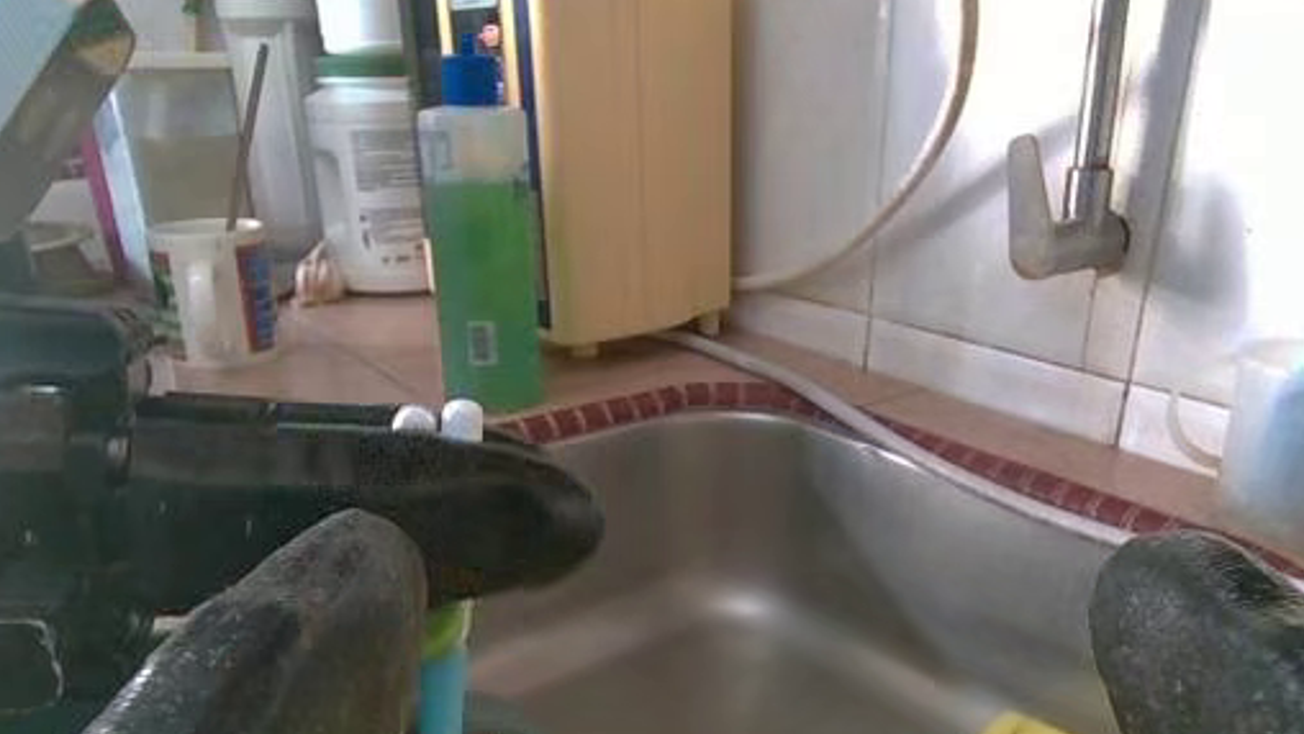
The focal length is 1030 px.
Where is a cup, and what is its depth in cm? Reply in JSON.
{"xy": [211, 270], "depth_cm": 66.4}
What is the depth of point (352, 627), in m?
0.08
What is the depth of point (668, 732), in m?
0.59
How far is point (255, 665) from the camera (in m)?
0.07
